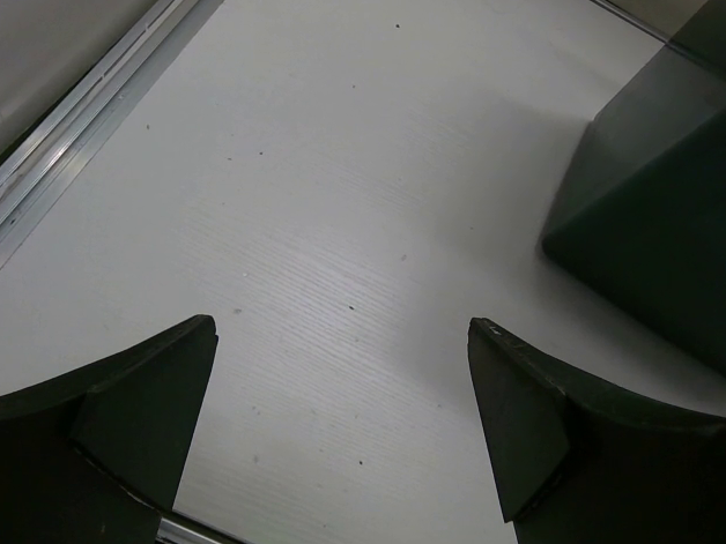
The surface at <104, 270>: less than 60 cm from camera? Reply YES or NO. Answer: YES
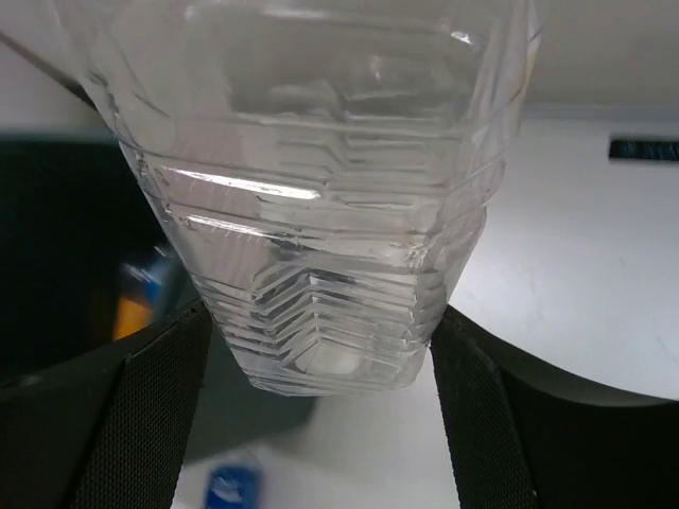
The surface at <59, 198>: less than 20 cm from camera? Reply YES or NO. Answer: NO
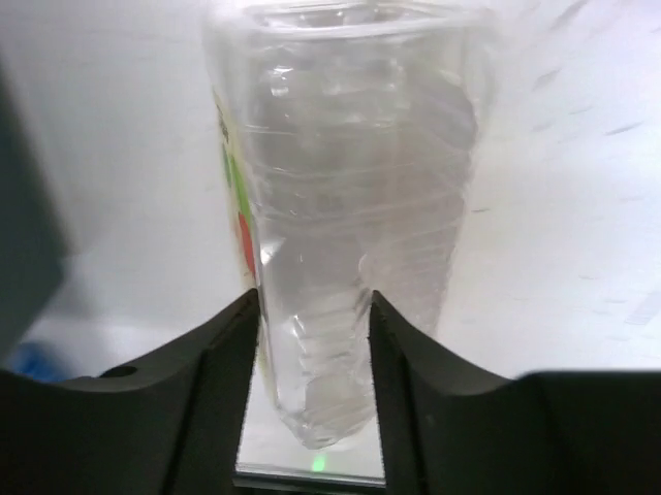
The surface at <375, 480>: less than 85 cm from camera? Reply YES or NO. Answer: YES
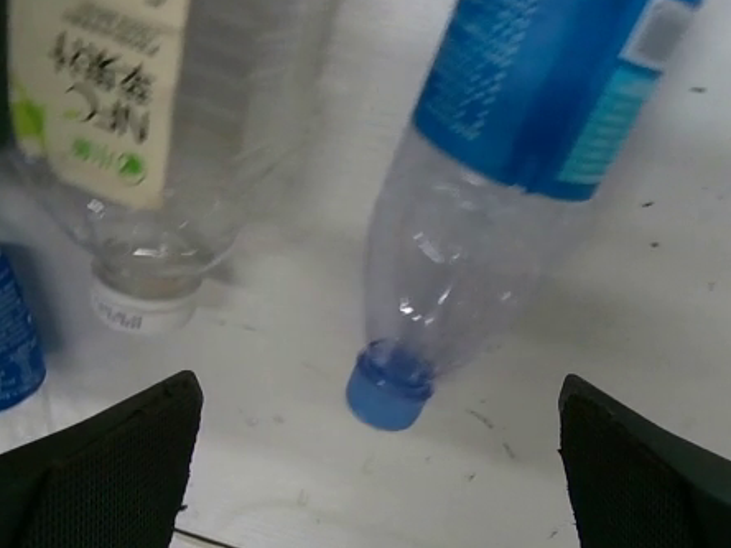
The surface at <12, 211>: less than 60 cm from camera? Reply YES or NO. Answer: YES
